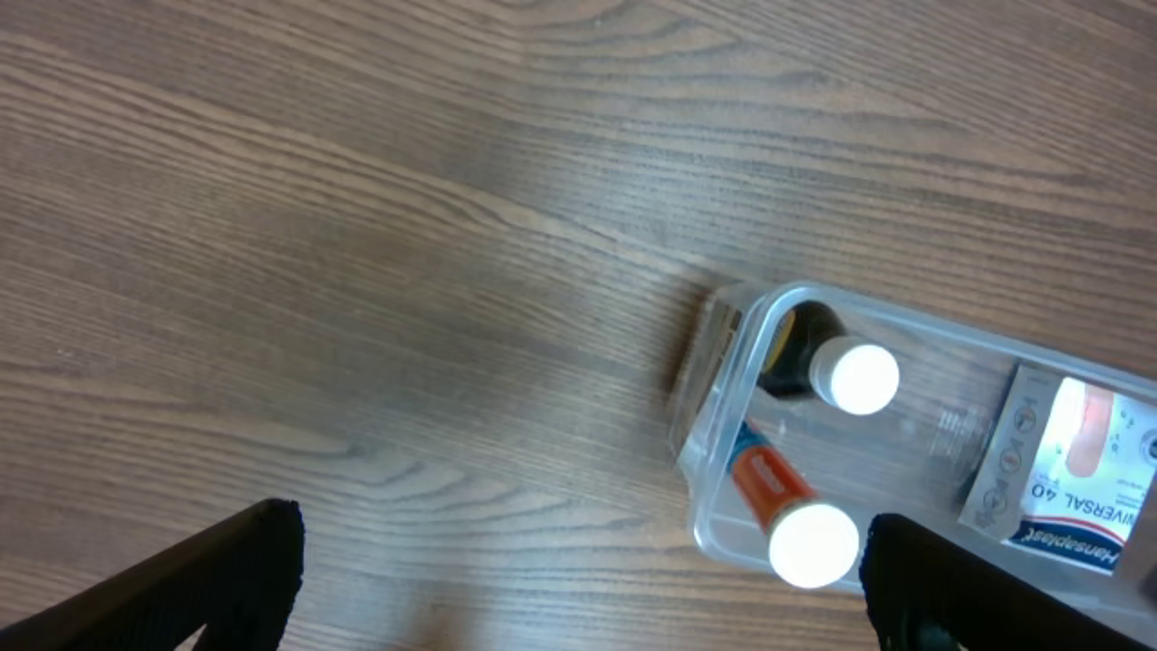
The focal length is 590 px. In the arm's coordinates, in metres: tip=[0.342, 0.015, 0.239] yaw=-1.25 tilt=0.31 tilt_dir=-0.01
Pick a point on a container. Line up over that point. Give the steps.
Container: at (724, 389)
Where the gripper would land: (535, 314)
Gap right in the image ≈ 0.083 m
Gap up in the image ≈ -0.023 m
Image right, in the arm's axes = (cos(yaw), sin(yaw)) = (cos(-1.25), sin(-1.25)) = (0.315, -0.949)
Image up, in the arm's axes = (-sin(yaw), cos(yaw)) = (0.949, 0.315)
Move = gap right × image right + gap up × image up = 0.083 × (0.315, -0.949) + (-0.023) × (0.949, 0.315) = (0.004, -0.086) m
Goal = tip + move = (0.342, 0.015) + (0.004, -0.086) = (0.346, -0.071) m
Length of the move = √(0.004² + (-0.086)²) = 0.086 m
Lined up before moving (within 0.02 m)? 0.086 ≥ 0.02, so no
